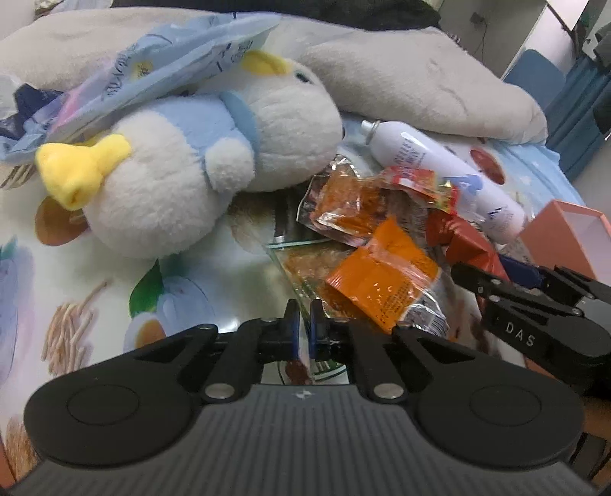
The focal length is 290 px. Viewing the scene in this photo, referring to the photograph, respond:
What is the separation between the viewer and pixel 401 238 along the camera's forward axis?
0.716ft

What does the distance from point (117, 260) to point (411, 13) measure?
0.787 m

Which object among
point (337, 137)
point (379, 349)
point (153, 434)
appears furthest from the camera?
point (337, 137)

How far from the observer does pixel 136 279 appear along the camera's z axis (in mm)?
176

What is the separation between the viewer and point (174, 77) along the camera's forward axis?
0.139 meters

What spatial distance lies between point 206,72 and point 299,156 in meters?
0.089

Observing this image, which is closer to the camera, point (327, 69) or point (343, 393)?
point (343, 393)

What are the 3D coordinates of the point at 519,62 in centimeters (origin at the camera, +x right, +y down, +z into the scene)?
(137.7, -114.2, 117.6)

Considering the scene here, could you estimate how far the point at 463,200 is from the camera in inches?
11.09

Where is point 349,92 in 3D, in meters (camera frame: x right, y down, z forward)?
(0.056, -0.189, 0.330)

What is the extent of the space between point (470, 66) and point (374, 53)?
0.379m

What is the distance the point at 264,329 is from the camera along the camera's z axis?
0.100m

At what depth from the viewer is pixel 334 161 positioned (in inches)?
10.33

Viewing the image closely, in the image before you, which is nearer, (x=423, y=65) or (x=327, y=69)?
(x=327, y=69)

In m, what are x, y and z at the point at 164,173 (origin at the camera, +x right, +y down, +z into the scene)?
(-0.072, -0.034, 0.131)

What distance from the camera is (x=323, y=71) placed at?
30.4 cm

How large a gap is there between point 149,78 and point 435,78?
18.20 inches

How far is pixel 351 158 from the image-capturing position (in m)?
0.319

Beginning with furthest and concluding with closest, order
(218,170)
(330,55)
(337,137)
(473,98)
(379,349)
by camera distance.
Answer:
(473,98) > (330,55) > (337,137) > (218,170) > (379,349)

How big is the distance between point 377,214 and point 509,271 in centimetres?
13.4

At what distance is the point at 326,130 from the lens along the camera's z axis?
8.01 inches

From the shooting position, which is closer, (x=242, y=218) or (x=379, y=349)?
(x=379, y=349)

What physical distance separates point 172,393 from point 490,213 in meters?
0.340
